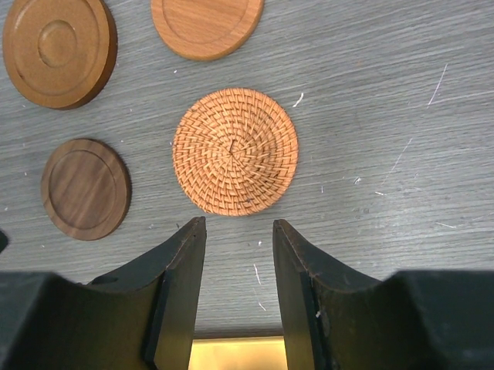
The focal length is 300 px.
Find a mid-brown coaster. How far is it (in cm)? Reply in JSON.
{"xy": [203, 30], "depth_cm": 23.0}
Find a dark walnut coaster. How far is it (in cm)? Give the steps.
Location: (85, 180)
Edge pixels: (86, 139), (86, 240)
Apparent span = 240 - 139 = 101 px
Actual span ~ 8.8 cm
Depth = focal length * actual span / apparent span = 300 * 8.8 / 101 = 26.1 cm
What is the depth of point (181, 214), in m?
0.250
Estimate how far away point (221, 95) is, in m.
0.230
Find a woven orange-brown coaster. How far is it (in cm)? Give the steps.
Location: (235, 146)
Edge pixels: (235, 89), (235, 215)
Apparent span = 215 - 89 = 126 px
Actual span ~ 9.5 cm
Depth = focal length * actual span / apparent span = 300 * 9.5 / 126 = 22.6 cm
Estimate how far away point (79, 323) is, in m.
0.042
